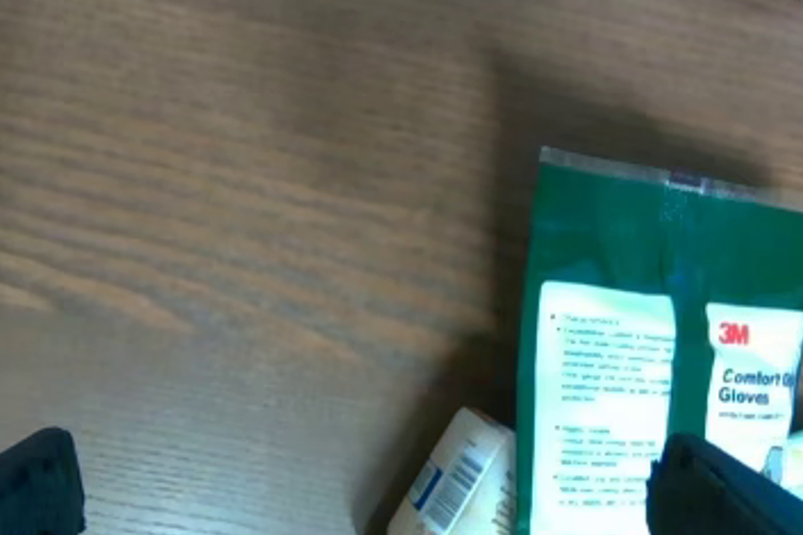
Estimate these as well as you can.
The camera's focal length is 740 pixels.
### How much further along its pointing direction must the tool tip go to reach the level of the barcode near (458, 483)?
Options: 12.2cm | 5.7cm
12.2cm

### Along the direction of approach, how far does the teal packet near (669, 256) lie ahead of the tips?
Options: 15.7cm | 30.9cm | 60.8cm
15.7cm

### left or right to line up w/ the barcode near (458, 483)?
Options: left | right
right

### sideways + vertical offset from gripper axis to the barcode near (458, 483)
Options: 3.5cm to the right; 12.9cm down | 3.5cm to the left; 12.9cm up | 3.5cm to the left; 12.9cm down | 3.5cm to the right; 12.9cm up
3.5cm to the right; 12.9cm down

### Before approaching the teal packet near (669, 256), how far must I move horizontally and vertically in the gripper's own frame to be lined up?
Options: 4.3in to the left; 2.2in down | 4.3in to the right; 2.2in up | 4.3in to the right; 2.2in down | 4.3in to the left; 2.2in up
4.3in to the right; 2.2in down

